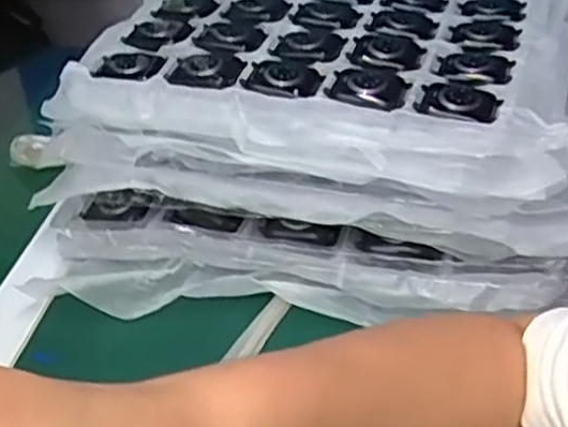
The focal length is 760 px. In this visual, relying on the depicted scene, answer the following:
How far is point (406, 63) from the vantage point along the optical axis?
0.470m

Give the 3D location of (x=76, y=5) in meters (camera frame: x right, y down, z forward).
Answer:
(-0.319, -0.319, 1.184)

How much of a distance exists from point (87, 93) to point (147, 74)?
0.129 feet

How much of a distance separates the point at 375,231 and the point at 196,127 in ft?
0.403

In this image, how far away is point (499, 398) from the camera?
0.982ft

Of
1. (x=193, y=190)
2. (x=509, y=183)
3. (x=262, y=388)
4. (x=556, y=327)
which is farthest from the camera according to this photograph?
(x=193, y=190)

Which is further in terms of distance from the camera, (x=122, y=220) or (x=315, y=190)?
(x=122, y=220)

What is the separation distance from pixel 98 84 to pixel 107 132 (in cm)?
3.3

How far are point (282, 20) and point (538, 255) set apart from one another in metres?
0.233

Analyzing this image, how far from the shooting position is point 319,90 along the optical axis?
45.1 centimetres

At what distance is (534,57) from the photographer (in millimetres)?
466

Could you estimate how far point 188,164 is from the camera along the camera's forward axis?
465 millimetres

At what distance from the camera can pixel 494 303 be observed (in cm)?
42.4

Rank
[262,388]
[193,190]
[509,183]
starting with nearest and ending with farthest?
[262,388] < [509,183] < [193,190]

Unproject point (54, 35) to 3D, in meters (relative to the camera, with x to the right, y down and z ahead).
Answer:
(-0.372, -0.286, 1.243)

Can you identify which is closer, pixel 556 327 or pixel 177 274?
pixel 556 327

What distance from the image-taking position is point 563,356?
0.297 m

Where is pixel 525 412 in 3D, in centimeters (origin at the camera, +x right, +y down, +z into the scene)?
(9.9, 8.1, 30.8)

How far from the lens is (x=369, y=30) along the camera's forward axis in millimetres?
498

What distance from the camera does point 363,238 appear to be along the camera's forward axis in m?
0.458

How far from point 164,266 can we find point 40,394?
328mm

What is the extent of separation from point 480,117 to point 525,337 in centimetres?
14.3

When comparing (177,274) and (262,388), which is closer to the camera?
(262,388)
